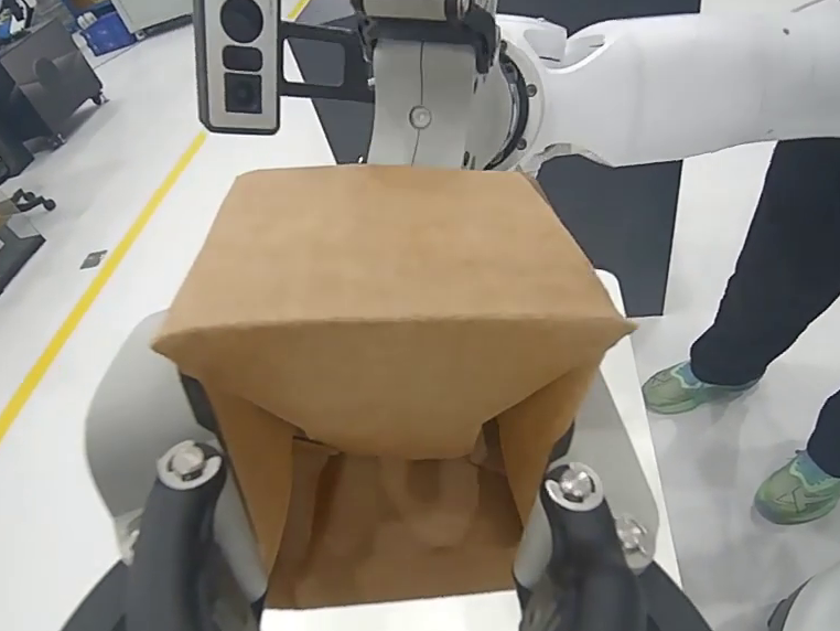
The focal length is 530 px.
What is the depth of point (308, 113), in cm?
282.4
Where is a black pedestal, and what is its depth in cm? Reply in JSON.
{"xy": [618, 215], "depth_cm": 121.9}
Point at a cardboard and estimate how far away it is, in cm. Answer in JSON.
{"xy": [438, 373], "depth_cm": 10.4}
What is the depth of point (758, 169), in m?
1.69
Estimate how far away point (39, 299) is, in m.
2.37
